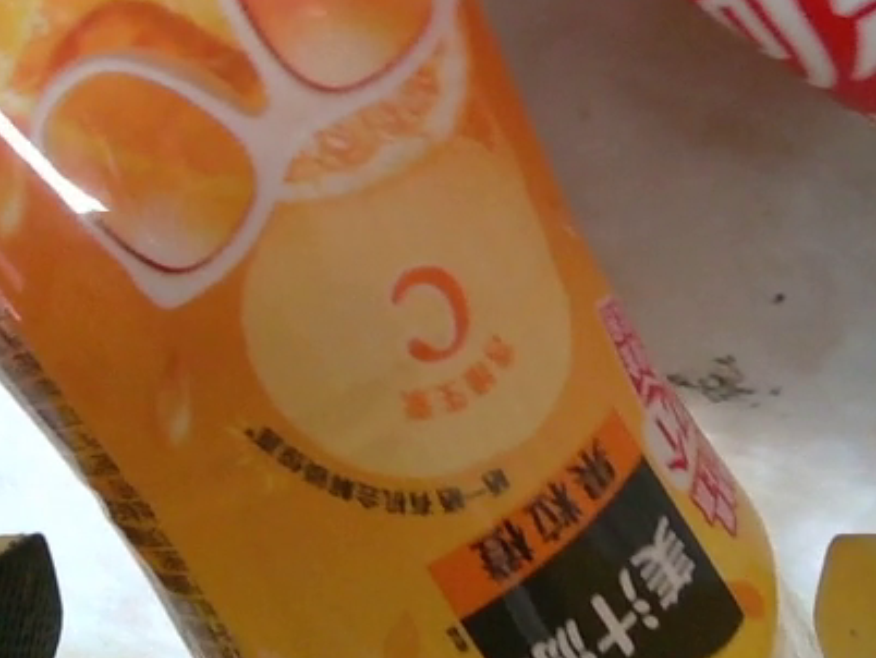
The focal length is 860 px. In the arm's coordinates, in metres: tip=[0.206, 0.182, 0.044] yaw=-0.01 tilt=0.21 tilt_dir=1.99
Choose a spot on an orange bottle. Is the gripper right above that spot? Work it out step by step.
Orange bottle: at (347, 269)
Spot straight below the gripper: (437, 579)
Error right in the image ~ -0.004 m
Error up in the image ~ 0.042 m
Image right, in the arm's axes = (cos(yaw), sin(yaw)) = (cos(-0.01), sin(-0.01)) = (1.000, -0.010)
Image up, in the arm's axes = (-sin(yaw), cos(yaw)) = (0.010, 1.000)
Move = error right * image right + error up * image up = -0.004 * (1.000, -0.010) + 0.042 * (0.010, 1.000) = (-0.004, 0.042) m
Goal = tip + move = (0.206, 0.182) + (-0.004, 0.042) = (0.202, 0.224) m
Distance to move = sqrt((-0.004)**2 + 0.042**2) = 0.042 m
Lined up (within 0.02 m)? 0.042 >= 0.02, so no
